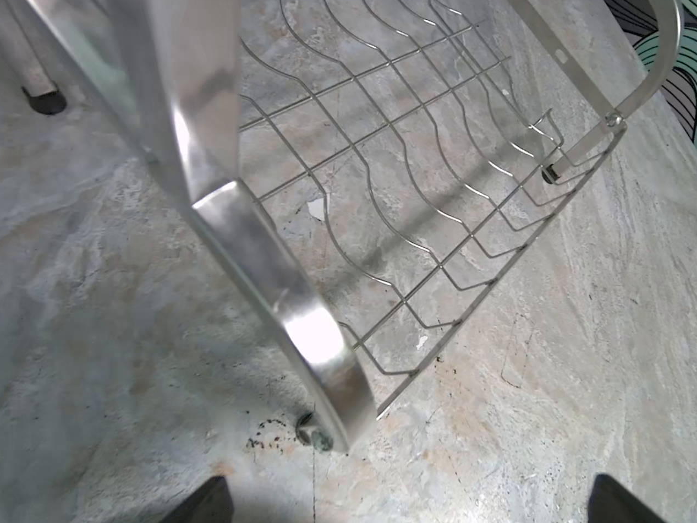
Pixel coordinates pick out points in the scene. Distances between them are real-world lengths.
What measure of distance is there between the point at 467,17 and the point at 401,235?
0.885 feet

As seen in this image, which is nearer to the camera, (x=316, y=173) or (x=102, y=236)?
(x=102, y=236)

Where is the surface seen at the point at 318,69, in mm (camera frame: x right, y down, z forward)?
(-21, -141, 307)

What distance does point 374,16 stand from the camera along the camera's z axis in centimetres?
34.7

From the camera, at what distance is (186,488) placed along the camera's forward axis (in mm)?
192

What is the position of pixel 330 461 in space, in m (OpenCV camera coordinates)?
(-0.009, 0.106, 0.210)

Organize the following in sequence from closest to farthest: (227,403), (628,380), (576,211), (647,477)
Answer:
(227,403)
(647,477)
(628,380)
(576,211)

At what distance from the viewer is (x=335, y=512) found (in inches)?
7.96

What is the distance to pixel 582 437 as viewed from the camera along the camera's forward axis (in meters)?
0.256

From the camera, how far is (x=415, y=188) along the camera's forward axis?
0.292 m

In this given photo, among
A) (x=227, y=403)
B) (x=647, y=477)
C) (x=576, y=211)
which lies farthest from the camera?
(x=576, y=211)

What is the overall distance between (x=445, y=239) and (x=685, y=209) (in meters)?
0.362

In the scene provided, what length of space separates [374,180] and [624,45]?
49.1 centimetres

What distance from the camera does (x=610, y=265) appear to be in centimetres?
32.9

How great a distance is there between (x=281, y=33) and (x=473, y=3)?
236mm

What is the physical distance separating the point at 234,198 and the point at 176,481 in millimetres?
165

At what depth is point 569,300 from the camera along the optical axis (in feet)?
0.980

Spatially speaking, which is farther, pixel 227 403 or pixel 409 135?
pixel 409 135

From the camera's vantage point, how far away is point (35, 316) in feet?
0.673

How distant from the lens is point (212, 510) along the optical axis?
8.7 cm

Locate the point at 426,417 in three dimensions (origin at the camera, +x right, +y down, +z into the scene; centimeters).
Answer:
(5.1, 9.5, 23.2)

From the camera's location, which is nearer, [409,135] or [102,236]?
[102,236]

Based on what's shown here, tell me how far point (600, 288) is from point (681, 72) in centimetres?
45.4
